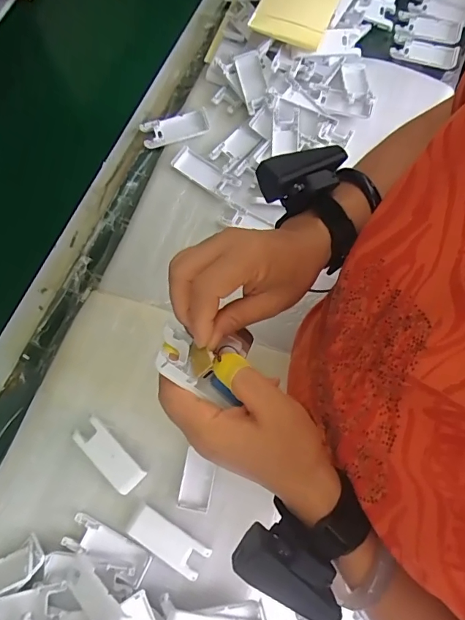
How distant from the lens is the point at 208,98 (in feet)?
2.14

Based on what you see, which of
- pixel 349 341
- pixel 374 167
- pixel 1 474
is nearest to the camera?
pixel 349 341

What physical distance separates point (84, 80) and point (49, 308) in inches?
26.33

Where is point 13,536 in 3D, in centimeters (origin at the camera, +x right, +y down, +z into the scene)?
(-26.9, 27.8, 51.5)

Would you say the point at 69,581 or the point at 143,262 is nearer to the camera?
the point at 69,581

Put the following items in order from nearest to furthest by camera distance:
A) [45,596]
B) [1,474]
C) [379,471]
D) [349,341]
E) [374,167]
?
[379,471], [349,341], [374,167], [45,596], [1,474]

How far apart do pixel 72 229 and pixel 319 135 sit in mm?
393

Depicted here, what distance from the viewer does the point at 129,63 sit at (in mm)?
988

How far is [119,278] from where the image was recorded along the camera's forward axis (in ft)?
1.95

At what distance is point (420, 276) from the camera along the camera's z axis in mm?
254

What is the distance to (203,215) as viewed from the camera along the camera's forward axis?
0.61 meters

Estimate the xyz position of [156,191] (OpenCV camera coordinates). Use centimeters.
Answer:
(-11.5, -17.8, 62.9)

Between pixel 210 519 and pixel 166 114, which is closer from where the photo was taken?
pixel 210 519

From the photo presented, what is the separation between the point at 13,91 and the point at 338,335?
999 mm

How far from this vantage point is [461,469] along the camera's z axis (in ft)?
0.66

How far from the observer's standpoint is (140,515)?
20.18 inches

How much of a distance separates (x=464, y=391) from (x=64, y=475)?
19.39 inches

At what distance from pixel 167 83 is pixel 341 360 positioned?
0.57 meters

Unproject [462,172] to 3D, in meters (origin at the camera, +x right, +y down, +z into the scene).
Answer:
(0.133, -0.079, 0.242)

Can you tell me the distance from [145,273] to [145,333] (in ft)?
0.27

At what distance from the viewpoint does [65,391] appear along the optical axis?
1.780 feet

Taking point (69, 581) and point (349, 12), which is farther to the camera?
point (349, 12)

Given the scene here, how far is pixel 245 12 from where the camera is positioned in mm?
663
